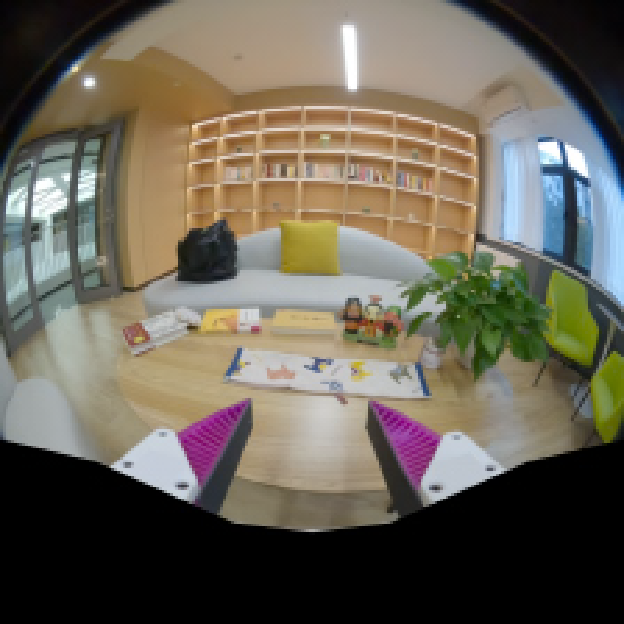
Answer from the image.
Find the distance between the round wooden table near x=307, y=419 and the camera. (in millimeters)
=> 455 mm
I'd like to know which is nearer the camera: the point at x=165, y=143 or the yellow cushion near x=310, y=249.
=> The yellow cushion near x=310, y=249
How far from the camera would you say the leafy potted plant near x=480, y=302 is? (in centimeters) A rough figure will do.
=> 47 cm
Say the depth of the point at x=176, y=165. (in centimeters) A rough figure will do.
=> 232 cm
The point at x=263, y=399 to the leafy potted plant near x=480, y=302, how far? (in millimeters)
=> 545 mm
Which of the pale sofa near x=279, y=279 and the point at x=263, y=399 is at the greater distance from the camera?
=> The pale sofa near x=279, y=279
